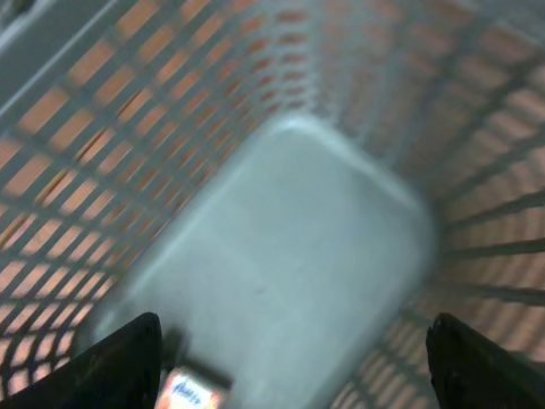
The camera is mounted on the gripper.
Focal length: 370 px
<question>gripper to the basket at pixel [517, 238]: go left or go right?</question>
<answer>right</answer>
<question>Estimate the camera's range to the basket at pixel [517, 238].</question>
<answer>249 mm</answer>
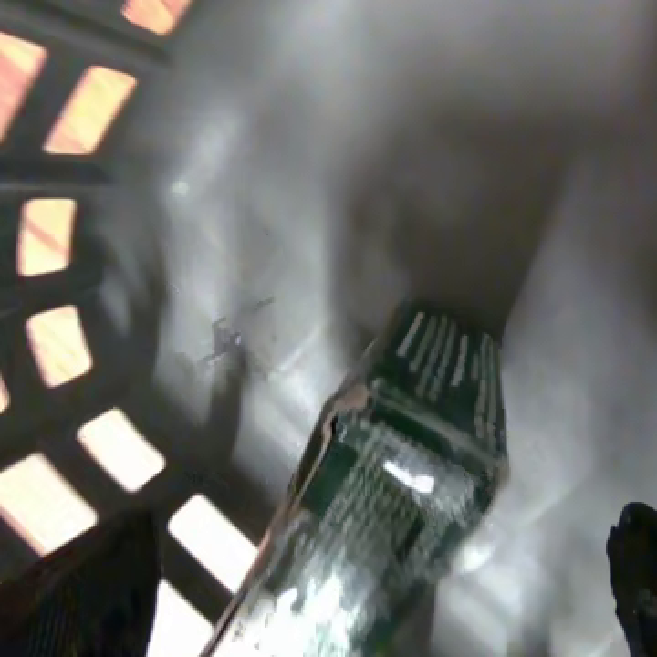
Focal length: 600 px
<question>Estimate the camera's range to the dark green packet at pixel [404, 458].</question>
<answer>79 mm</answer>
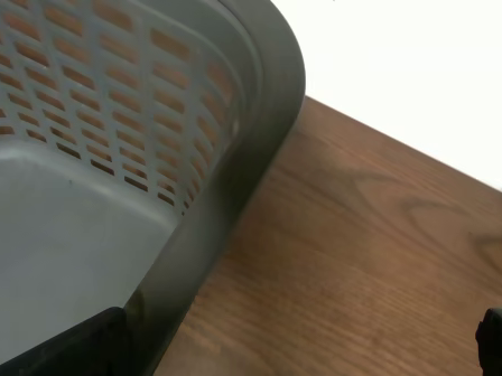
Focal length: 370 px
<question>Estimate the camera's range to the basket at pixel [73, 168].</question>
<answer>374 mm</answer>
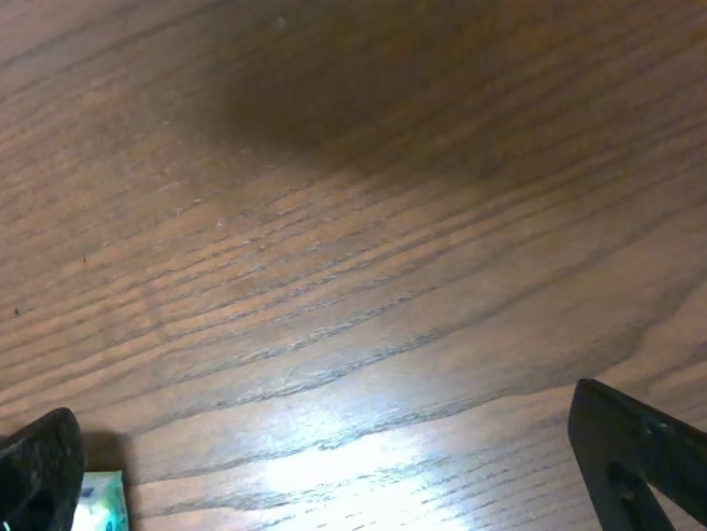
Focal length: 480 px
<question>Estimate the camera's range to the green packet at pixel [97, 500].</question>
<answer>180 mm</answer>
